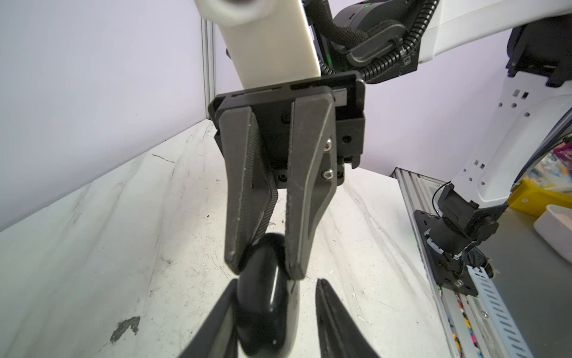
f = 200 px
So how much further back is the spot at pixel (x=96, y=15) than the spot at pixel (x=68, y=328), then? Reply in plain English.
It's 13.3 cm deeper.
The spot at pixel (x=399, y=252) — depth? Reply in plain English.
Roughly 42.6 cm.
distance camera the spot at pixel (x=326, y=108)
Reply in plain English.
I'd say 10.3 cm.
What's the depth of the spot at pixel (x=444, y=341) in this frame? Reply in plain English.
30.7 cm or so.
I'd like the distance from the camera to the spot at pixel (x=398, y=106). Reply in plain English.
I'd estimate 62.6 cm.
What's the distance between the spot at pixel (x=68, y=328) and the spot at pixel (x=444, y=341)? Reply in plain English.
Close to 51.9 cm.
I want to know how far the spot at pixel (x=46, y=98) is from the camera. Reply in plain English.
34.6 cm or so.
